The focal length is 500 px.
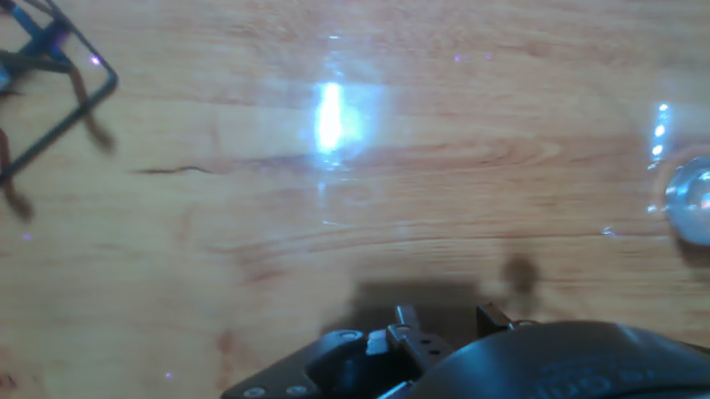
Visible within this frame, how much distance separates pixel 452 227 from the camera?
407 mm

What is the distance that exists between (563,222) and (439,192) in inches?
4.08

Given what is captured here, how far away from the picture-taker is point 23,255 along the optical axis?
0.396 m

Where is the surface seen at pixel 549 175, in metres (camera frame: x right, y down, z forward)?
(0.152, -0.021, 0.408)

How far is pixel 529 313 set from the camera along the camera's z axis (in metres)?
0.411

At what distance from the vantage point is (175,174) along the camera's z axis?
1.308ft

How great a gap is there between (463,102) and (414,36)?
0.066 meters

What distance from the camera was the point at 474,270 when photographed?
1.340 feet

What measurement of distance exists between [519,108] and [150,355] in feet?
1.169

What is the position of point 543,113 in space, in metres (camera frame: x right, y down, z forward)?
(0.146, -0.071, 0.406)

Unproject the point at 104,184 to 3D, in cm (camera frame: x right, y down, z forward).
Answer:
(-20.3, -1.3, 39.7)

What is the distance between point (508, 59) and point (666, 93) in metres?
0.132

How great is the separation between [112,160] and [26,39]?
11.4cm

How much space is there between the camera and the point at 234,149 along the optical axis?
0.399 m

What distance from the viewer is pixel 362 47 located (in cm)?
40.0

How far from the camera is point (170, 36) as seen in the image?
39.5 cm

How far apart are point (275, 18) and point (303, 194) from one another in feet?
0.462

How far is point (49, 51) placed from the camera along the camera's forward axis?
0.392m
